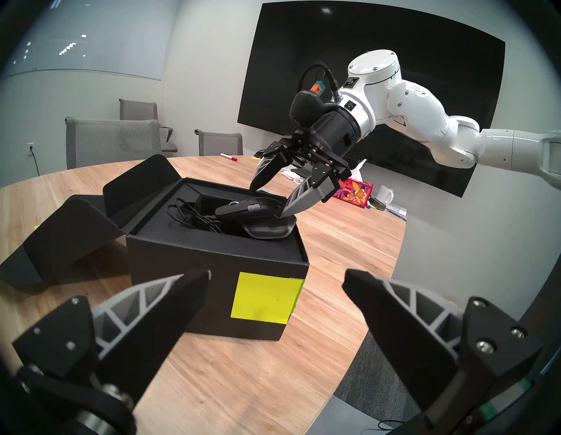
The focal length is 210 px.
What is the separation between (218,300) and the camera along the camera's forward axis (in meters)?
0.260

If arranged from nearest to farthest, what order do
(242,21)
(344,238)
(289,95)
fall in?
(344,238)
(289,95)
(242,21)

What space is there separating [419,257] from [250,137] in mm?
1616

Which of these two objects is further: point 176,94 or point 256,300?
point 176,94

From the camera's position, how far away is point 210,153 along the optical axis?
53.50 inches

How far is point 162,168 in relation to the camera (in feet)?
1.293

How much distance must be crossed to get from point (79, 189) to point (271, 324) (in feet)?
2.264

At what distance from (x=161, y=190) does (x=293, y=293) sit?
32.3 centimetres

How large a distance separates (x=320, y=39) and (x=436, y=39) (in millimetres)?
707

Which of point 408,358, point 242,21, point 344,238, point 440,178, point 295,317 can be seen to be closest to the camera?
point 408,358

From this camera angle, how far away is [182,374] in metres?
0.235

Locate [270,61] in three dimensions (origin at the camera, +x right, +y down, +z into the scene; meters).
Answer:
(-0.057, -1.115, 1.434)

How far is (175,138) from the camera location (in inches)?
94.21

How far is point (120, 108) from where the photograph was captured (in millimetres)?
1975

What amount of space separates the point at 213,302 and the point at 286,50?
167.0 centimetres

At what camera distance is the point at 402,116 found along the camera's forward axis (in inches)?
12.65

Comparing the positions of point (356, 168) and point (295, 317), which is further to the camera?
point (356, 168)

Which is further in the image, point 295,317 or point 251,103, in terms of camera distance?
point 251,103

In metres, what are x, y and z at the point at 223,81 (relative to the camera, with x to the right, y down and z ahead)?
(-0.514, -1.250, 1.855)

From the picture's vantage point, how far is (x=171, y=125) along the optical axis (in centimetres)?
236.9

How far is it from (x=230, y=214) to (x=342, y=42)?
1458 millimetres

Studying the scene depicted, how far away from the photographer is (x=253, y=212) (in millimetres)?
282

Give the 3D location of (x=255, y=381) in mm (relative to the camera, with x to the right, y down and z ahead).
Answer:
(-30, 213, 252)
